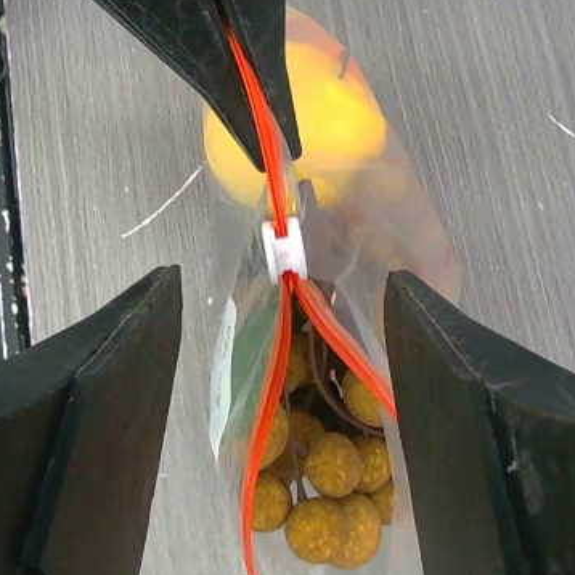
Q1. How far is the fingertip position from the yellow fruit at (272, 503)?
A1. It's 10.9cm.

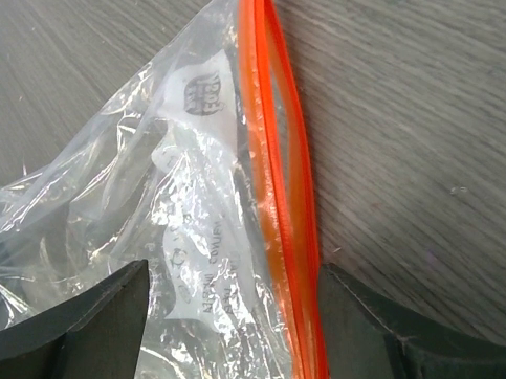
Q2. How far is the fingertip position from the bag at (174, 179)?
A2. It's 7.6cm.

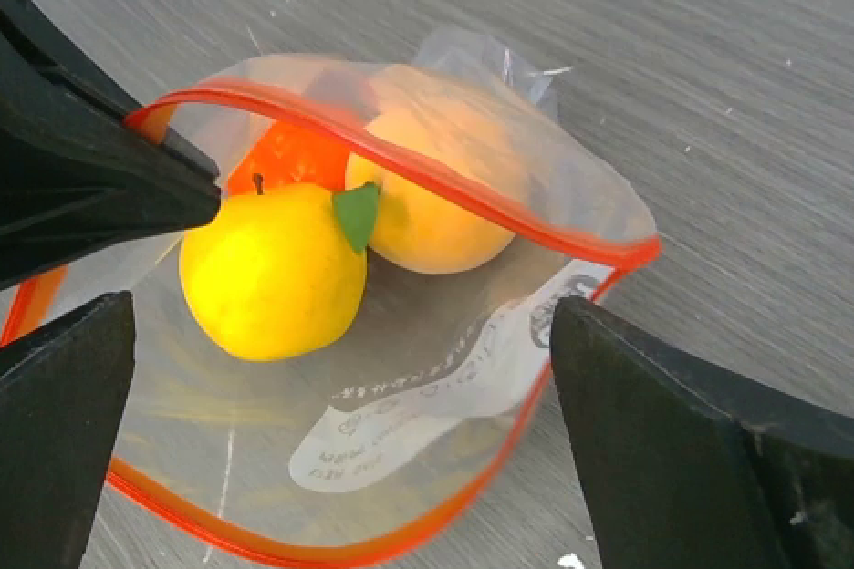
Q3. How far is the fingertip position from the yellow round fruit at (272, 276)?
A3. It's 13.2cm.

